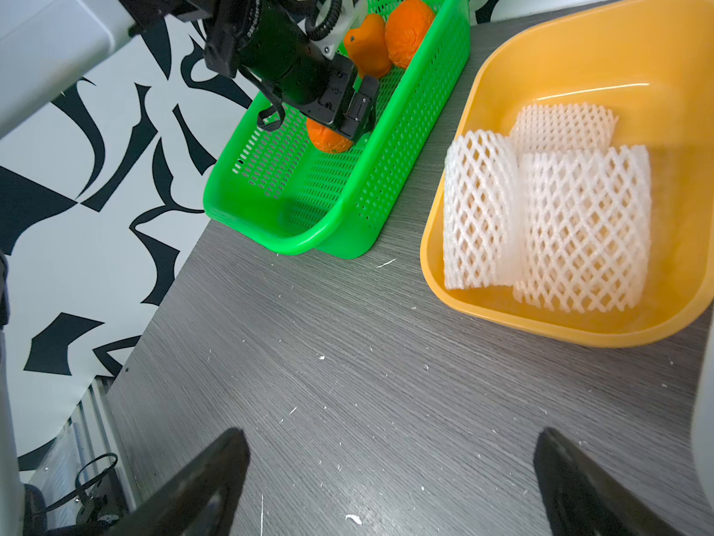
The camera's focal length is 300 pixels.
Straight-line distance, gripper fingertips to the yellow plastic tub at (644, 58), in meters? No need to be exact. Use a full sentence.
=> The distance from the fingertips to the yellow plastic tub at (644, 58) is 0.32 m.
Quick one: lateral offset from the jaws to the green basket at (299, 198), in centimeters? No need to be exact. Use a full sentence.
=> Measured left/right from the fingertips, the green basket at (299, 198) sits 14 cm left.
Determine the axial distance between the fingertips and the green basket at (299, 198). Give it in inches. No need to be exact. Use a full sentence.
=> The forward offset of the green basket at (299, 198) from the gripper's fingertips along the tool axis is 15 in.
